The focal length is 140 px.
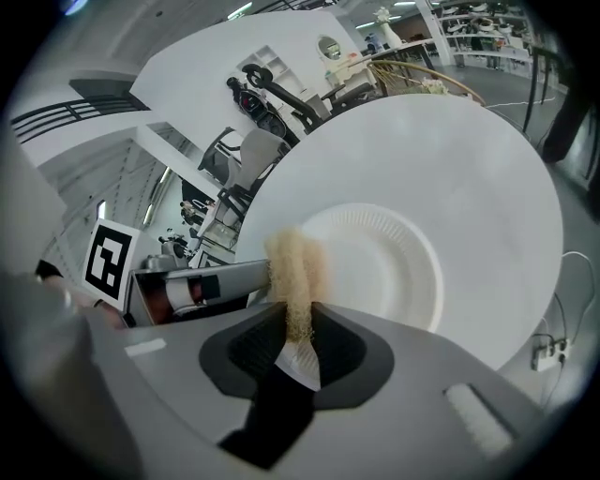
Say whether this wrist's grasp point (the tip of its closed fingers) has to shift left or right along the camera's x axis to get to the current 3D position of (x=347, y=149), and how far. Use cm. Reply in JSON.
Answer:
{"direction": "right", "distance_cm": 8.9}

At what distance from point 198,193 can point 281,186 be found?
7.108 ft

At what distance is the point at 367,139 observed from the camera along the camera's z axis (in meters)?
0.190

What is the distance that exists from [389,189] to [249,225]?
10.56 inches

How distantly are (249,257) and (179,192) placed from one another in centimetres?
544.8

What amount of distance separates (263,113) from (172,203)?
15.245 ft

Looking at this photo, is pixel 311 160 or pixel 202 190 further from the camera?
pixel 202 190

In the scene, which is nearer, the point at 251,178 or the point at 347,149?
the point at 347,149

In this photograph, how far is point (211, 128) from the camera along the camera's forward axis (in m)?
1.907

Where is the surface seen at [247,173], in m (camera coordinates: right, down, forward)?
(-0.362, -0.422, 0.937)

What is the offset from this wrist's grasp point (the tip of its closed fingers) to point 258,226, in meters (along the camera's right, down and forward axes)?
(-0.075, -0.066, 0.174)

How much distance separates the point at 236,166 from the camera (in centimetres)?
103.9

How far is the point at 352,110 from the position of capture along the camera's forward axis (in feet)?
0.857

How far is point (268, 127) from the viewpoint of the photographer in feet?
5.378

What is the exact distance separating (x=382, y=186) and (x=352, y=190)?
39 millimetres

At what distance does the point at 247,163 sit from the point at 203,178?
53.80 inches

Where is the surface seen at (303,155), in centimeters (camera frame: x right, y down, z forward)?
(1.1, -17.7, 29.8)

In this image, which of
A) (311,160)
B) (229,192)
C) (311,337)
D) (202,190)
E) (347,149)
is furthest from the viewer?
(202,190)

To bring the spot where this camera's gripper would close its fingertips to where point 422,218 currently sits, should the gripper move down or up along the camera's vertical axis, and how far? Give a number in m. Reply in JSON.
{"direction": "up", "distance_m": 0.065}

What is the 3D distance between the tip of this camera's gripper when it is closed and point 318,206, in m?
0.133

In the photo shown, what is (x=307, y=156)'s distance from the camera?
0.936 ft

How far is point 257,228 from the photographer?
0.280 m

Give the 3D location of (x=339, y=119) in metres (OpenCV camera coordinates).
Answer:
(0.097, -0.268, 0.274)

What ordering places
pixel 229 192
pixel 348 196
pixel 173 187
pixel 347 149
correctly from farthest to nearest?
pixel 173 187, pixel 229 192, pixel 347 149, pixel 348 196

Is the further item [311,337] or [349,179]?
[349,179]

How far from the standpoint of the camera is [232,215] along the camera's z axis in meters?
1.057

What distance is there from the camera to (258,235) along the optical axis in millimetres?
266
